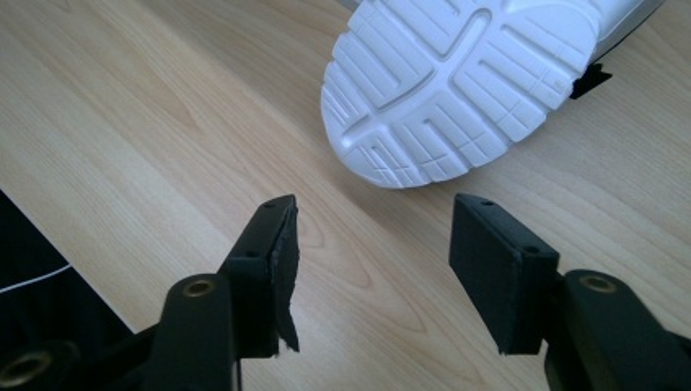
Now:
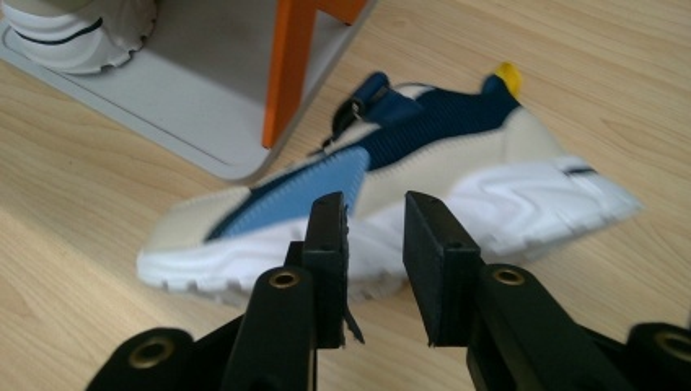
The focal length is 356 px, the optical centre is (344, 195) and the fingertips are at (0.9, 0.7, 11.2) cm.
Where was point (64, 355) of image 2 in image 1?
[222, 164]
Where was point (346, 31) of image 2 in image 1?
out of view
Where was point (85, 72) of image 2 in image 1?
out of view
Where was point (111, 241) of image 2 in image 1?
[266, 71]
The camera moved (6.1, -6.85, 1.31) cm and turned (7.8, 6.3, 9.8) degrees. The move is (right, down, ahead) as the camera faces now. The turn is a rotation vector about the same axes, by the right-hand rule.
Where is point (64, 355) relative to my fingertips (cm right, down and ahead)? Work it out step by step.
Match in image 1: (222, 164)
Lens distortion: small
With the camera's turn undone = (222, 164) rotated by (-7.8, -6.3, -9.8) degrees = (177, 238)
Disparity in y = 238 - 355 = -117 px
Pixels from centre = 238 - 195 = 43 px
Depth = (focal length · move down - pixels from centre · move ahead) / disparity = (356 · (-6.85) - 43 · 1.31) / (-117) = (-2438.6 - 56.33) / (-117) = -2494.93 / (-117) = 21.3 cm
Right of the camera ≈ -17.0 cm
Down from the camera ≈ 9.8 cm
Offset = (right, down, depth) - fingertips = (-17.0, 9.8, 21.3) - (0.9, 0.7, 11.2) = (-17.9, 9.1, 10.1) cm
Between the fingers? no
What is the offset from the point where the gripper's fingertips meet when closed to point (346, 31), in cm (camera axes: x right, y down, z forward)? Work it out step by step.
Match in image 1: out of view, so can't triangulate
Depth ≈ 25.4 cm
Right of the camera = (x - centre x) · depth / focal length = (346 - 344) · 25.4 / 356 = 0.1 cm
Down from the camera = (y - centre y) · depth / focal length = (31 - 195) · 25.4 / 356 = -11.7 cm
Offset = (right, down, depth) - fingertips = (0.1, -11.7, 25.4) - (0.9, 0.7, 11.2) = (-0.8, -12.4, 14.2) cm
Between the fingers? no
